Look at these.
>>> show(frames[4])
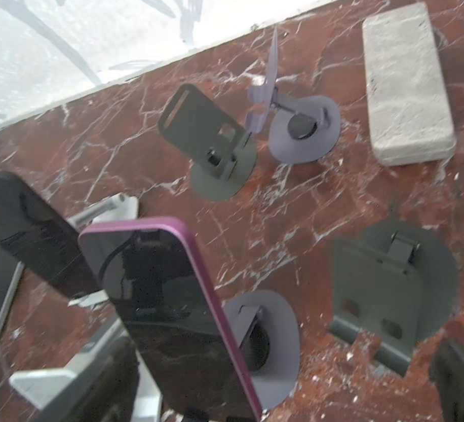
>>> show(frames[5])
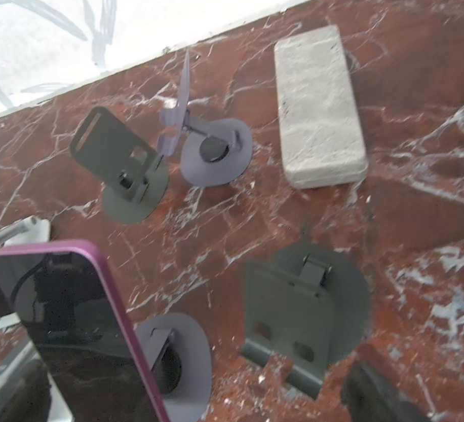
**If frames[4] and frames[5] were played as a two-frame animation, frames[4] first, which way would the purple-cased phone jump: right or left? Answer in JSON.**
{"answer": "left"}

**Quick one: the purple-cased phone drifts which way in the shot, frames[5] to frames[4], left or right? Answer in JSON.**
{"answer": "right"}

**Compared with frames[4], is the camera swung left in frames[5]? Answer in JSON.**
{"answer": "no"}

